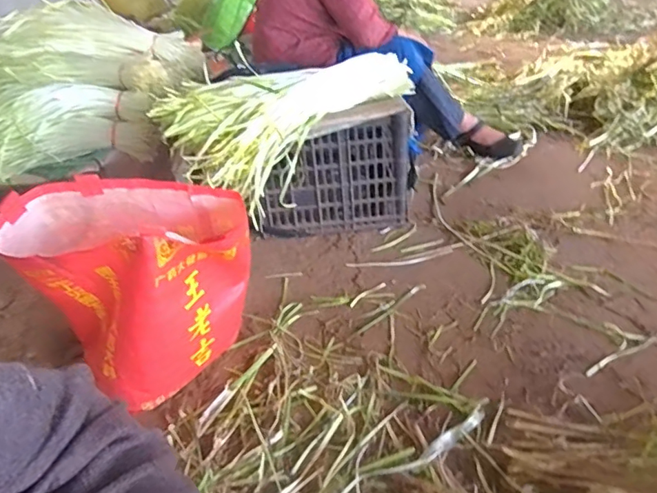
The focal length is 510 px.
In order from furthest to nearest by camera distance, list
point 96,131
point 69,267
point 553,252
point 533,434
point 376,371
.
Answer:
point 96,131
point 553,252
point 376,371
point 533,434
point 69,267

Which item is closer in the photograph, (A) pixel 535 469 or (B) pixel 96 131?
(A) pixel 535 469

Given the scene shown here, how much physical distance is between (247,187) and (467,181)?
686 mm

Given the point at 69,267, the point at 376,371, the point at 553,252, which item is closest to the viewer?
the point at 69,267

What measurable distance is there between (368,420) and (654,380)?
1.569 ft

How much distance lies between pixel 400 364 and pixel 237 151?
533mm

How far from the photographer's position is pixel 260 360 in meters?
0.921

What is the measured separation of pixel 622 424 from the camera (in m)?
0.758

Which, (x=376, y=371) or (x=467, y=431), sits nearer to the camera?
(x=467, y=431)

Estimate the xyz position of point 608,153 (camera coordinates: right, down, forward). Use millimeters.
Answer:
(851, -283, 1538)

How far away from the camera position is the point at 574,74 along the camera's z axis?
1.885 meters

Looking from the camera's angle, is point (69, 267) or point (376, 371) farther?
point (376, 371)

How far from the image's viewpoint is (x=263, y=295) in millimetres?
1078

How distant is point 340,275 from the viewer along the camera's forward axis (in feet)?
3.703

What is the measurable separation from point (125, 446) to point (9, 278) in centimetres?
116.0

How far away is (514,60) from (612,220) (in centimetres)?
164.0

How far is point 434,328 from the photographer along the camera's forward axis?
3.179 feet

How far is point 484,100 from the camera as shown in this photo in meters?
1.887

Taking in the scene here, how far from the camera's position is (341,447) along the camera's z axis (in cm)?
77.0

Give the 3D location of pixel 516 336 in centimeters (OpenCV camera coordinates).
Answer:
(34.7, 16.6, 94.0)

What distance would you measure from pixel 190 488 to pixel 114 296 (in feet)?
1.792

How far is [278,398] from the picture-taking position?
33.45 inches

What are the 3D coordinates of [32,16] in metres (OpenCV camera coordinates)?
(-0.892, -0.695, 1.527)
